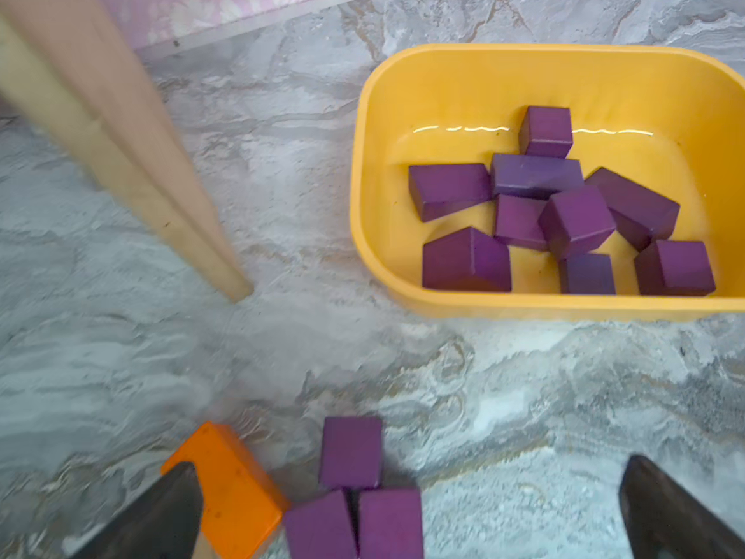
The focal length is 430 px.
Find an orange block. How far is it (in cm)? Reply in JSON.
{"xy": [230, 494], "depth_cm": 20.3}
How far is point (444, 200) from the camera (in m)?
0.277
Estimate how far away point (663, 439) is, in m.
0.241
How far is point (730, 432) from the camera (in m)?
0.243
